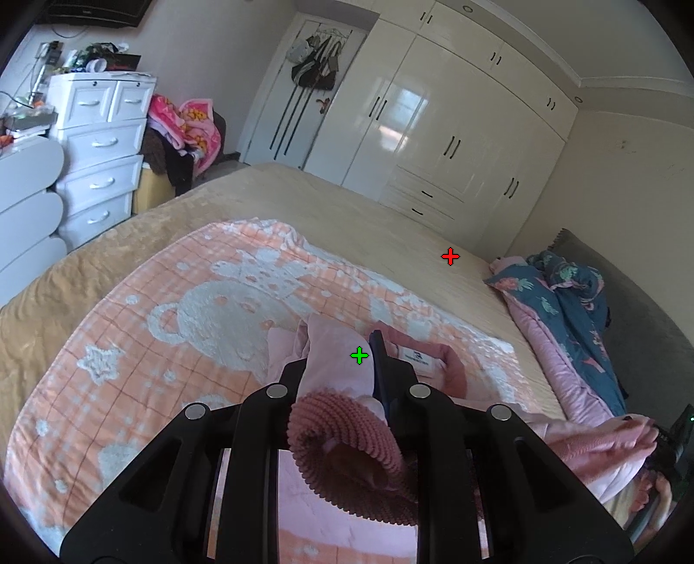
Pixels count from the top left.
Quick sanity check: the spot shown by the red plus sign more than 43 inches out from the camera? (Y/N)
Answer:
Y
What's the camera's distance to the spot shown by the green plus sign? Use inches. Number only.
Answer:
3.8
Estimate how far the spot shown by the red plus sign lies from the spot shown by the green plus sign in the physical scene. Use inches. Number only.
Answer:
56.6
